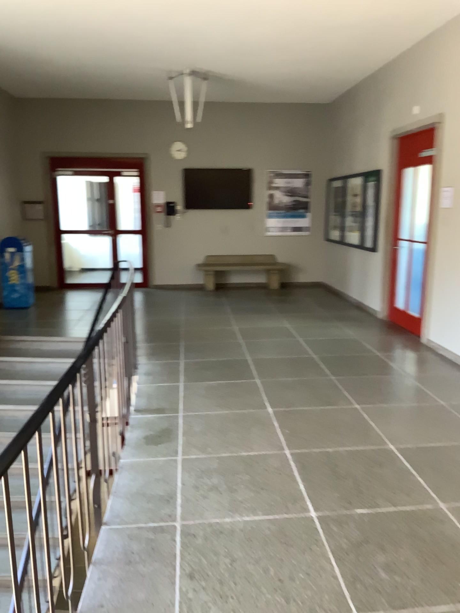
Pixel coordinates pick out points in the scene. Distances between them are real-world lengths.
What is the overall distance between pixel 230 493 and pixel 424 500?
3.40ft

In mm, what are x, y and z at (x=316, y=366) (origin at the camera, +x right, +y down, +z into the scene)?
(830, 634, 4883)

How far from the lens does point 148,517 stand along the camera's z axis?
2590 mm

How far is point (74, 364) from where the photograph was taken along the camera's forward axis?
2.23 m

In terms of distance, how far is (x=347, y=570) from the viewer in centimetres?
221

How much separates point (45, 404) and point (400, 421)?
270 cm

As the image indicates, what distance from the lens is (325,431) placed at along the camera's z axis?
3543mm

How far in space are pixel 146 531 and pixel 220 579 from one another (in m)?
0.49

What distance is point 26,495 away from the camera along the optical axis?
168 centimetres

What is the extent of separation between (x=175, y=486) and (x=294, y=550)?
2.68 feet

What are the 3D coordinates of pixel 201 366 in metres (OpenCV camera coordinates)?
(-0.26, 0.63, 4.89)

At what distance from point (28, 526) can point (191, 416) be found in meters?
2.15

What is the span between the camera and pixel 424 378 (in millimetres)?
4594

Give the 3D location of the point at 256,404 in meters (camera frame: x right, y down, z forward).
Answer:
(0.21, 0.82, 4.01)

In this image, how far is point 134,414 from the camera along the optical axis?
3.82 m

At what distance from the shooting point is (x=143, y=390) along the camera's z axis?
427 cm

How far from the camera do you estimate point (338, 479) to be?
116 inches
